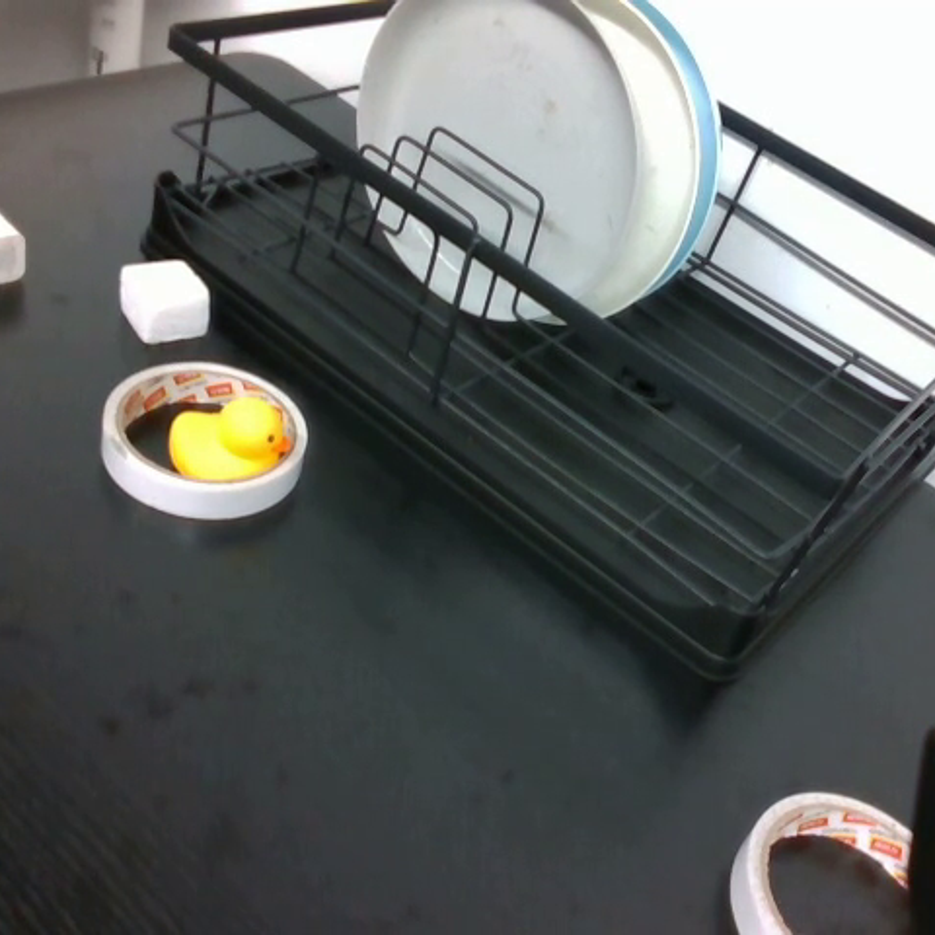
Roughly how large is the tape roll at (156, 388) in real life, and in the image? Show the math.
Physical size: about 9.0 cm
Opposite edges: (102, 441), (306, 441)
Size in pixels = 306 - 102 = 204 px
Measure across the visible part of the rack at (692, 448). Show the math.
Physical size: about 46.3 cm
Opposite edges: (172, 48), (898, 496)
Size in pixels = sqrt((898 - 172)^2 + (496 - 48)^2) = 853 px
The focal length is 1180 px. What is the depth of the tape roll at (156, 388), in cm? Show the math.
Distance from the camera = focal length * physical size / size in pixels = 1180 * 9.0 / 204 = 52.1 cm
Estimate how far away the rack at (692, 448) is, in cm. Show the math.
Distance from the camera = focal length * physical size / size in pixels = 1180 * 46.3 / 853 = 64.0 cm
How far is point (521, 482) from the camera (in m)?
0.598
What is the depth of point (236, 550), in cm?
52.5
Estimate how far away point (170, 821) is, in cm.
42.1
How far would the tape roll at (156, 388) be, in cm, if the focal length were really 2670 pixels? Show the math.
Distance from the camera = focal length * physical size / size in pixels = 2670 * 9.0 / 204 = 117.8 cm
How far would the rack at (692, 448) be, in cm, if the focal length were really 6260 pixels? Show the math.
Distance from the camera = focal length * physical size / size in pixels = 6260 * 46.3 / 853 = 339.8 cm
